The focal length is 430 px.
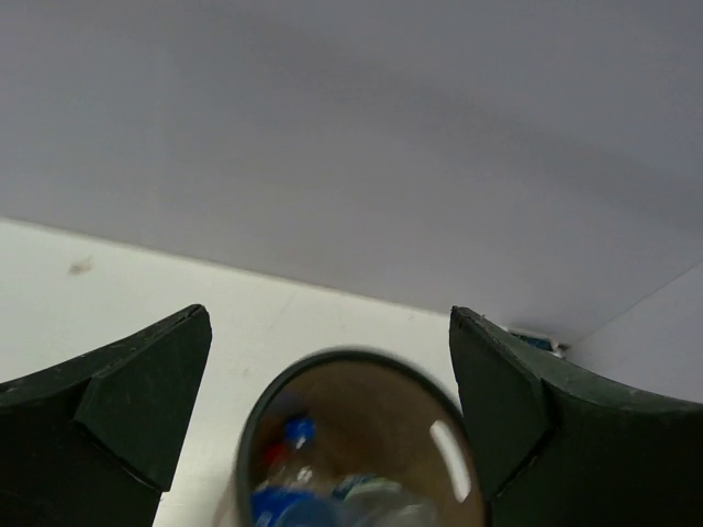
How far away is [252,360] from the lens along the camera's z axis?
0.59m

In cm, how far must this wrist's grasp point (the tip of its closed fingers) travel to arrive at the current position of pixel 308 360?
19.5

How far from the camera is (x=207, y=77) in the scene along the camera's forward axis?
17.31 inches

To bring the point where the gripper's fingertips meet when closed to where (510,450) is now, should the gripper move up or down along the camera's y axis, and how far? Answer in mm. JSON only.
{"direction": "down", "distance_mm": 23}

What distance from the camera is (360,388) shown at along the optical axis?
0.38m

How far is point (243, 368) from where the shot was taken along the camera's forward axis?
575 millimetres

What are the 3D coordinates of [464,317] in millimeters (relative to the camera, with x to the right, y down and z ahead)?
(37, 15, 131)

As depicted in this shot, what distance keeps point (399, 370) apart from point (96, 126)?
419 millimetres

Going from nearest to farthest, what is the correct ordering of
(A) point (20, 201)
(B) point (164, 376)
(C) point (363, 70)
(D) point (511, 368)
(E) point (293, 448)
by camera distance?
(D) point (511, 368)
(B) point (164, 376)
(E) point (293, 448)
(C) point (363, 70)
(A) point (20, 201)

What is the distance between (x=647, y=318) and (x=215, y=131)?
762mm

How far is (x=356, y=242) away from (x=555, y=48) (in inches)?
13.12

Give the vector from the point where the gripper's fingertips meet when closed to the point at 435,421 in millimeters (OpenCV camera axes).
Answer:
(83, 113, 214)

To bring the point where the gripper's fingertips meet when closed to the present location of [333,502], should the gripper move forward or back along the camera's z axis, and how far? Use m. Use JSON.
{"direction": "forward", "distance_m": 0.192}

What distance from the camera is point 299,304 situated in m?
0.68

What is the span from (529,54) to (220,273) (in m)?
0.49

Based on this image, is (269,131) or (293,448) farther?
(269,131)

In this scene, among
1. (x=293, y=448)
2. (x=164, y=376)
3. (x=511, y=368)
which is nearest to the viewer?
(x=511, y=368)

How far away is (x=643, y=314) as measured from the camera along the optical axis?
753mm

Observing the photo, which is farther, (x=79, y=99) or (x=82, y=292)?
(x=82, y=292)

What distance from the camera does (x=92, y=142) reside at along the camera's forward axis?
1.607ft

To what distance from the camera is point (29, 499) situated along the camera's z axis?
0.07m

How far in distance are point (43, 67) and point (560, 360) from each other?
1.730ft

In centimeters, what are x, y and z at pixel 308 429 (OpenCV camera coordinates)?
(-3.2, 14.9, 39.5)

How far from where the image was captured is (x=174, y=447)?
120 mm

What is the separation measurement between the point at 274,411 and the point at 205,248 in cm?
35.1

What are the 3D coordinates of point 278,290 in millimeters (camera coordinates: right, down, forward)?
(-101, 36, 677)

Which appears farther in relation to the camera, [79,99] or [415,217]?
[415,217]
